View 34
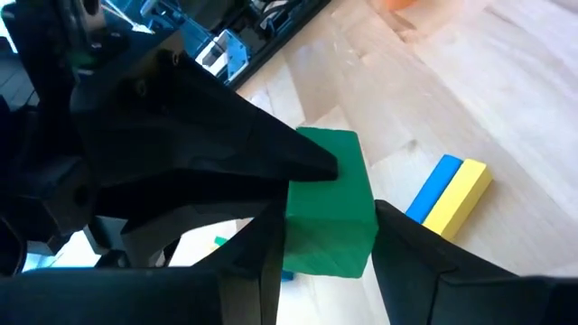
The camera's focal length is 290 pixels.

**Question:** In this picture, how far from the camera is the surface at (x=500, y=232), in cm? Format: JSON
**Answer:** {"result_cm": 18.9}

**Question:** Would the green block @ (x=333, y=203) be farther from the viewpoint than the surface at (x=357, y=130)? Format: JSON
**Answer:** {"result": false}

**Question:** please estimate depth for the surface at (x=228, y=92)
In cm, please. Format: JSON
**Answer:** {"result_cm": 11.1}

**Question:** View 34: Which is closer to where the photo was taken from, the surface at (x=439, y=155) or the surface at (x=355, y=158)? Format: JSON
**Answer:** {"result": "surface at (x=355, y=158)"}

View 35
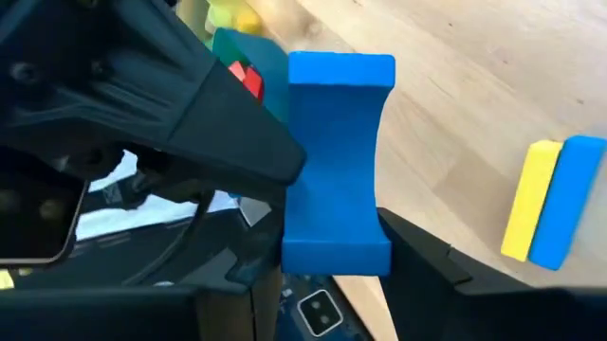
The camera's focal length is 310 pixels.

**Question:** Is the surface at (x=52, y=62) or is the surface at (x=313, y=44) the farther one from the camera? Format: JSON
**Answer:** {"result": "surface at (x=313, y=44)"}

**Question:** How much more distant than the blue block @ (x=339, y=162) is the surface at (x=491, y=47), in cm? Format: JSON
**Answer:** {"result_cm": 9.7}

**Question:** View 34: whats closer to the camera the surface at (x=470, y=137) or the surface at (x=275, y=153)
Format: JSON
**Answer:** {"result": "surface at (x=275, y=153)"}

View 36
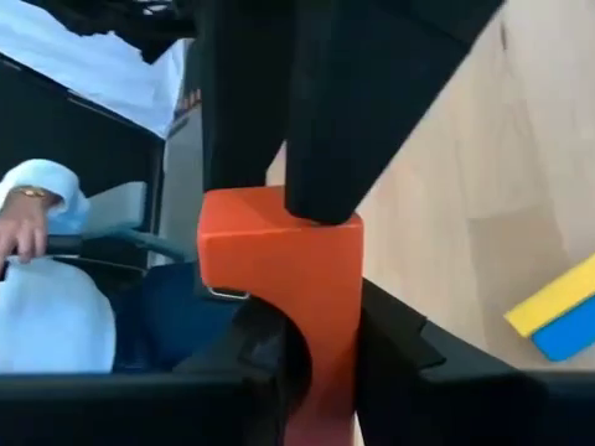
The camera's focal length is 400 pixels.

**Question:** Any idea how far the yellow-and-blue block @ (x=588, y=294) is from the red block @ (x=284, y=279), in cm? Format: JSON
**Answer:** {"result_cm": 18.8}

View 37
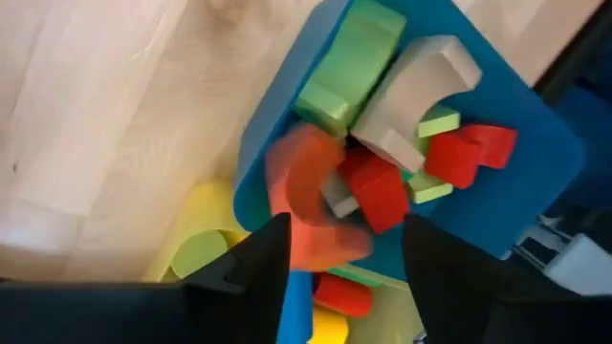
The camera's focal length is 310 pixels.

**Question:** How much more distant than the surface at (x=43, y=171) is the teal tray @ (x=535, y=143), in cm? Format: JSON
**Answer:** {"result_cm": 2.9}

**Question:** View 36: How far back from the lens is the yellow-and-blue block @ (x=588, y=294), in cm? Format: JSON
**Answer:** {"result_cm": 19.7}

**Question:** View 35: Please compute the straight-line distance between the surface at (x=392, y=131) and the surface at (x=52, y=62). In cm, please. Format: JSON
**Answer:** {"result_cm": 24.2}

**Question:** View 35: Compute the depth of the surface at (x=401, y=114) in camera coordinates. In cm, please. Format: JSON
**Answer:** {"result_cm": 26.1}

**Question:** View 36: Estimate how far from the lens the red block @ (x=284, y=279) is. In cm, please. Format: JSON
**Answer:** {"result_cm": 7.2}

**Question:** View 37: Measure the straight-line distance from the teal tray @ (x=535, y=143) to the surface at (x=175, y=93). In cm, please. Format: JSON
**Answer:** {"result_cm": 22.4}

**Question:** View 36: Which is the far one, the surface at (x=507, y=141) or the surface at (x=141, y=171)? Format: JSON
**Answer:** {"result": "surface at (x=141, y=171)"}

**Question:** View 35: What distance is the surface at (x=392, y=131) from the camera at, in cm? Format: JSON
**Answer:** {"result_cm": 27.2}

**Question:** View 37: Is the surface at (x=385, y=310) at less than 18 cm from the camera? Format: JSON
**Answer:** {"result": false}

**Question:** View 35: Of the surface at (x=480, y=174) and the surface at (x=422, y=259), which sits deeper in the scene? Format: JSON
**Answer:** {"result": "surface at (x=480, y=174)"}

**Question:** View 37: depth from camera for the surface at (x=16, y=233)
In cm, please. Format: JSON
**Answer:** {"result_cm": 18.1}

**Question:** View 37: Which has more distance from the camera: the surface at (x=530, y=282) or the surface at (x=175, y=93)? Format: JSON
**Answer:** {"result": "surface at (x=175, y=93)"}

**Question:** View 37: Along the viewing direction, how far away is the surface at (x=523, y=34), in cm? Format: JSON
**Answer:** {"result_cm": 21.5}

